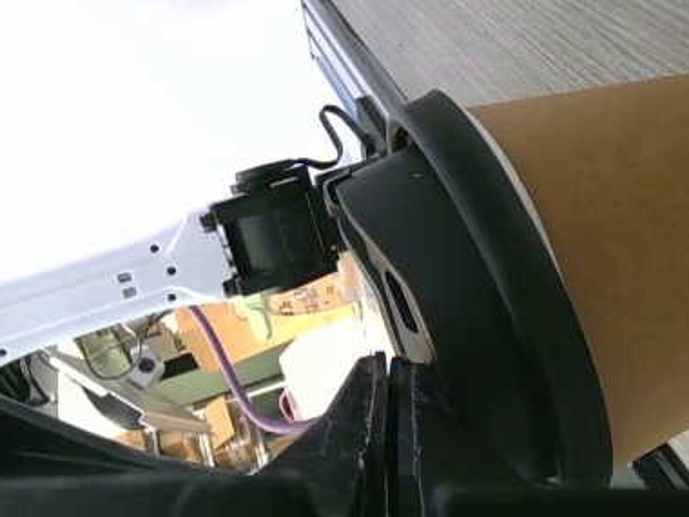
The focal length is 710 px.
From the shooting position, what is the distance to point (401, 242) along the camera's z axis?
0.381ft

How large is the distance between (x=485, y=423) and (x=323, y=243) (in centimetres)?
40.6

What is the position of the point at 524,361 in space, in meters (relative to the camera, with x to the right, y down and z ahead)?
(0.028, 0.016, 0.107)

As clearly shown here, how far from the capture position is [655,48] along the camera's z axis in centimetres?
20.6

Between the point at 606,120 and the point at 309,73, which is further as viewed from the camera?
the point at 309,73

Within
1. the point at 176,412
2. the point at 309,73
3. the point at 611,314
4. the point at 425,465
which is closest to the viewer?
the point at 425,465

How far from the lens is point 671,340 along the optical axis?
108 millimetres

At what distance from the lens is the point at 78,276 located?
18.70 inches

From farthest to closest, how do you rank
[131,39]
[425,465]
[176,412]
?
[176,412] → [131,39] → [425,465]

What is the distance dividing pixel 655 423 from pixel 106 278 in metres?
0.420

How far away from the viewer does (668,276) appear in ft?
0.355

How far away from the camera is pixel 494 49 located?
12.71 inches

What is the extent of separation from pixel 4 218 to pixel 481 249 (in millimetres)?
815

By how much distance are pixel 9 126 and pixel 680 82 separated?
2.453 feet

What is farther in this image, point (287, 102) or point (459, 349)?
point (287, 102)

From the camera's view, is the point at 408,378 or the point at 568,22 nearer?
the point at 408,378

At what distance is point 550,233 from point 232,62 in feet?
2.376

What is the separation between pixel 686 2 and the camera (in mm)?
187

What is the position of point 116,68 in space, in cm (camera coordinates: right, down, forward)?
(-22.9, -19.3, 75.3)

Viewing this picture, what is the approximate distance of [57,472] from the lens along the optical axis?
0.521 ft

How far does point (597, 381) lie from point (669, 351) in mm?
14

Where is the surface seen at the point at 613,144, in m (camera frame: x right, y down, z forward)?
(0.046, -0.019, 0.117)

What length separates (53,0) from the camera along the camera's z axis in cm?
69.6
